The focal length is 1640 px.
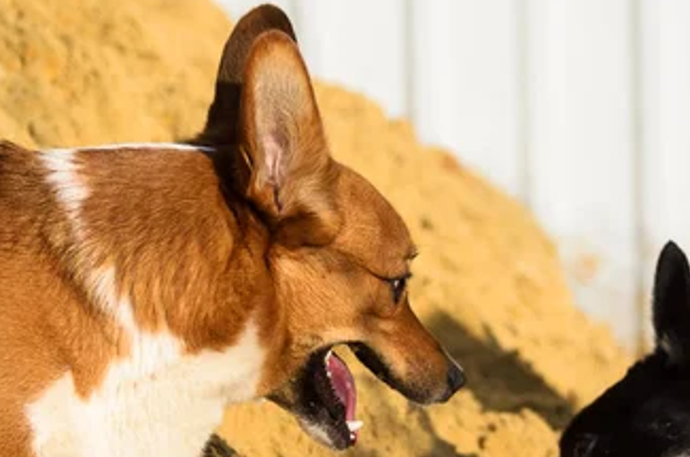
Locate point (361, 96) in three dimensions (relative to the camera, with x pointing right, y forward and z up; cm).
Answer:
(7, 653, 52)

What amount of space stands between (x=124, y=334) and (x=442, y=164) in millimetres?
3339

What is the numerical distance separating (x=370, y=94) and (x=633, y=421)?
2.67m

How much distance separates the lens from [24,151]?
143 inches

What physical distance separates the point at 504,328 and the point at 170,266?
9.26ft

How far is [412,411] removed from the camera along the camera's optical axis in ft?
16.8

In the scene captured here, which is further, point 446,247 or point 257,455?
point 446,247

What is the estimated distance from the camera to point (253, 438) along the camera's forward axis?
188 inches

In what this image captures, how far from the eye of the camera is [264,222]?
3446 millimetres

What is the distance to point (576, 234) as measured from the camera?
6.75 metres

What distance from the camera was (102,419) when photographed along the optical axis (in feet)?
11.0

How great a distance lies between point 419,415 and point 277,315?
1.74 meters

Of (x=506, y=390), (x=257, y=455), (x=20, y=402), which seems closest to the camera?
(x=20, y=402)

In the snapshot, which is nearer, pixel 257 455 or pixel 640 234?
pixel 257 455

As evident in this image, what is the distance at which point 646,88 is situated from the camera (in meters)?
6.72

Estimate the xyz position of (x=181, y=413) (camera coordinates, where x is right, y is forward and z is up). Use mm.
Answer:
(-344, 3444, -389)

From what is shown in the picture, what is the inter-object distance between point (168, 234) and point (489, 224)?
124 inches

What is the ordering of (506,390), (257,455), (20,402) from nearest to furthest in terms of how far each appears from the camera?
1. (20,402)
2. (257,455)
3. (506,390)

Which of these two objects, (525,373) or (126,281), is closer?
(126,281)

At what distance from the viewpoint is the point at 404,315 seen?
148 inches

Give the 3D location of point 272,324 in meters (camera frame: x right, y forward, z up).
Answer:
(-0.15, 3.48, -0.20)

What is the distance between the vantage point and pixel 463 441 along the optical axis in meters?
5.29

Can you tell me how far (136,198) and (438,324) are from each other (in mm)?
2454
